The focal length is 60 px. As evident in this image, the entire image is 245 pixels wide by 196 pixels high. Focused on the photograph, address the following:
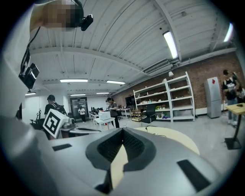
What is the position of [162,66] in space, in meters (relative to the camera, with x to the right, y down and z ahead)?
(1.768, -1.479, 2.133)

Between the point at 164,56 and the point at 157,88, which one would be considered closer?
the point at 164,56

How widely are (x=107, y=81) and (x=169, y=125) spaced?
3.502 metres

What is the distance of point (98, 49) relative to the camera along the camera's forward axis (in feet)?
4.301

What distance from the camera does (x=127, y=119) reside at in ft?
12.989

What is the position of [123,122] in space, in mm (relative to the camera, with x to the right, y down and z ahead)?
(39, 1493, 3528)

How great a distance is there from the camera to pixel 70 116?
11.074 feet

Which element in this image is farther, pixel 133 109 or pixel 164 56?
pixel 133 109

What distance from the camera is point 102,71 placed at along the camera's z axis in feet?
8.238

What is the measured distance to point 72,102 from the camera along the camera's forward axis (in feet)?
14.984

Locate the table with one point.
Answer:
(174,134)

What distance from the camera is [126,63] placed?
2.055m

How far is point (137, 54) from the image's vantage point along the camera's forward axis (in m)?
1.774

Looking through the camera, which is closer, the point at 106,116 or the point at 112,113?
the point at 106,116

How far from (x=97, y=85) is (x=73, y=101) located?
323.3 centimetres

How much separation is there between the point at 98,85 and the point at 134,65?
2.858 metres

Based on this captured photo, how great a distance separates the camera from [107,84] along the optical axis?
4126mm

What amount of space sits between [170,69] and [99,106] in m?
6.052
